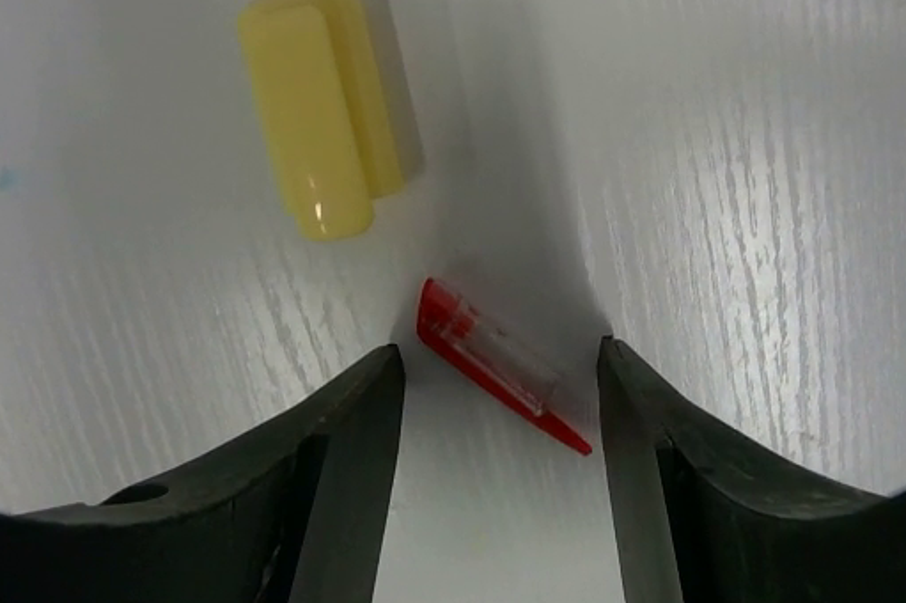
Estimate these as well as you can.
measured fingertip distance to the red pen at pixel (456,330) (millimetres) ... 11
